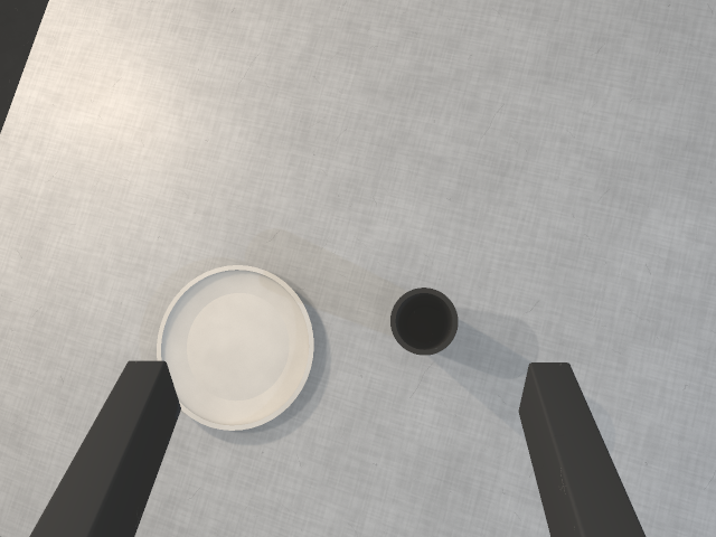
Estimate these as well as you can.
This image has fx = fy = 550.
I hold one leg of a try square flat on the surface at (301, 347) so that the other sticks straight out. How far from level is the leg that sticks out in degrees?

68 deg.

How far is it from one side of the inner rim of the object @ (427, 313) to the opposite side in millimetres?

40 millimeters.

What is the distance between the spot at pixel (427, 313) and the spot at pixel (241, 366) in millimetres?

166 millimeters.

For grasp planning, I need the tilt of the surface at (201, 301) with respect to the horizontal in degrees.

14 deg.

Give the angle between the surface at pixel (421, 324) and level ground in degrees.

0 deg.

